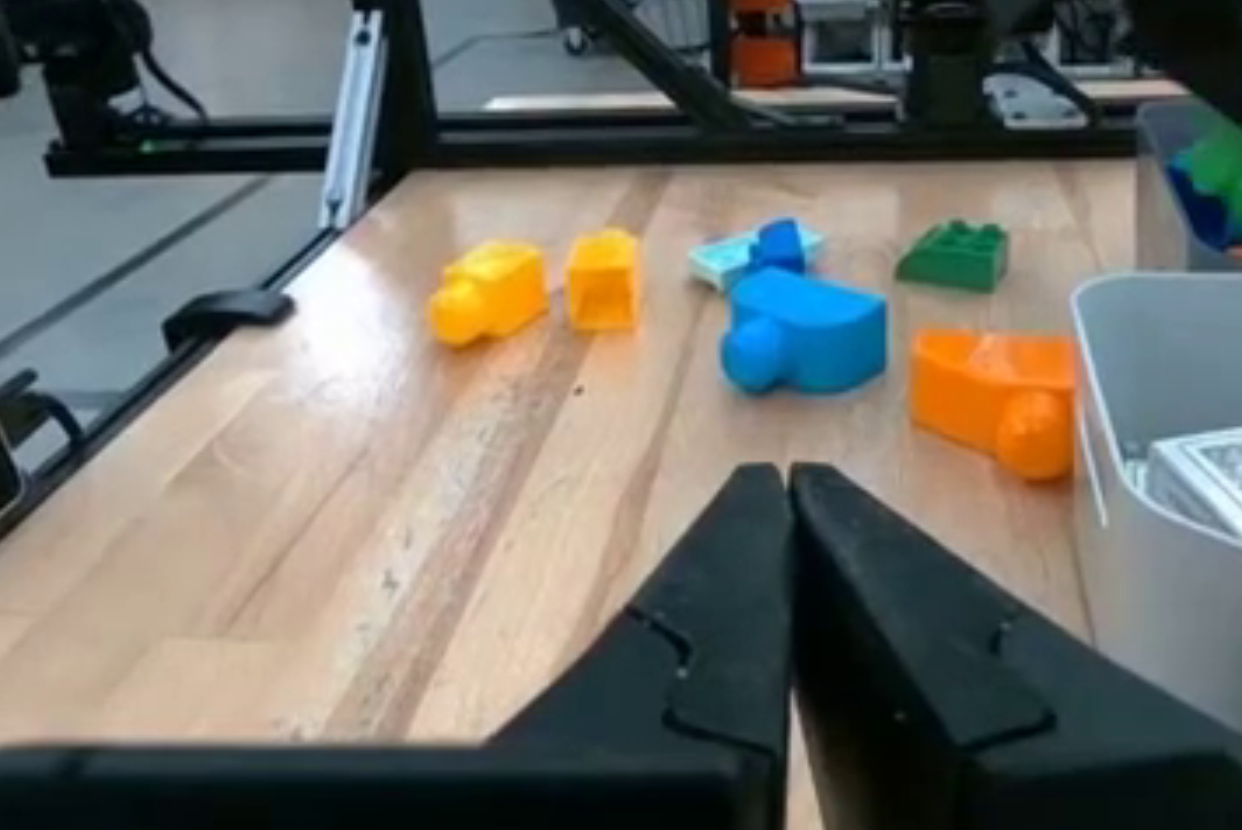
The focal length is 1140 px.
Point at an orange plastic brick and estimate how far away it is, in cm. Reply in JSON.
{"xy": [991, 379], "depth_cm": 40.2}
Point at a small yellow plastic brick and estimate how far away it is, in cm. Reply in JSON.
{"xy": [603, 260], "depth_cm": 53.5}
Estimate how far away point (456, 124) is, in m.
0.82
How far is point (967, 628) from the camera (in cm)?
7.0
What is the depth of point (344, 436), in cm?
46.4
